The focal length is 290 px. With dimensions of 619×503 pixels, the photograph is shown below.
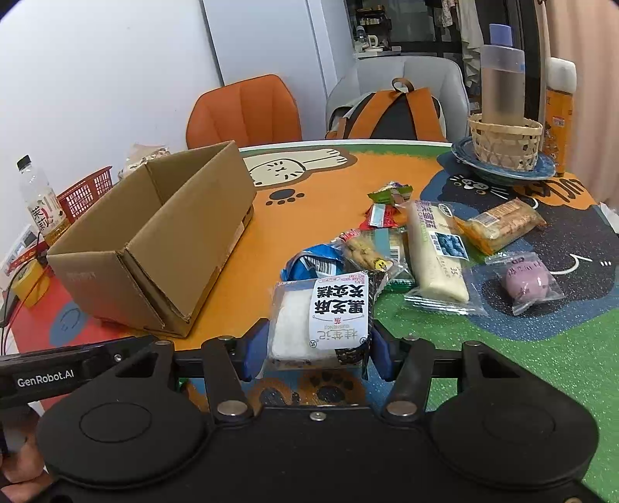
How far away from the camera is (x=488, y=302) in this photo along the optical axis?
0.198 meters

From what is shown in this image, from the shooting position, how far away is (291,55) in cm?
96.6

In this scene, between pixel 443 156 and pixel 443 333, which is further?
pixel 443 156

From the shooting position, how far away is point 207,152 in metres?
0.316

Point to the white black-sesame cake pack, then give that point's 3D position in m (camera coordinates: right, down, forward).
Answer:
[321,321], at (0.002, 0.030, 0.126)

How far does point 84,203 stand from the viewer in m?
0.527

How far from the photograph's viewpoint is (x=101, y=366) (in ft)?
0.363

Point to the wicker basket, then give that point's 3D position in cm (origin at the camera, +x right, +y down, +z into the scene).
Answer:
[505,141], at (23.4, -14.1, 28.4)

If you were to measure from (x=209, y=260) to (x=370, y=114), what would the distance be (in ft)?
2.208

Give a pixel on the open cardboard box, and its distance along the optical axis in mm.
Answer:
(155,240), 186 mm

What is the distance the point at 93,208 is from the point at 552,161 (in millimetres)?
616

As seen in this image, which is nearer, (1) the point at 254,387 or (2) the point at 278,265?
(1) the point at 254,387

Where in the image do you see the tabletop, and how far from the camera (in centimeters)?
(317, 201), 36.3 centimeters

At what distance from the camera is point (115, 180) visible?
0.783 m

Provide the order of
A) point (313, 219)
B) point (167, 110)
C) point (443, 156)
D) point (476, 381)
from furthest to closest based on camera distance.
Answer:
point (167, 110)
point (443, 156)
point (313, 219)
point (476, 381)

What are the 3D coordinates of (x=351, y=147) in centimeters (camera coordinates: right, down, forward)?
(6.2, -19.7, 50.7)

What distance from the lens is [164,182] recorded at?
354 millimetres

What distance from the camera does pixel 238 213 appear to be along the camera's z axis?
0.990 ft

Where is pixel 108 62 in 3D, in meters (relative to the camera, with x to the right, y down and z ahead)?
(-0.716, -0.660, 0.618)

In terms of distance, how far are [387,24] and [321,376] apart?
3286mm

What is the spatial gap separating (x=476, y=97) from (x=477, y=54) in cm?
60.2
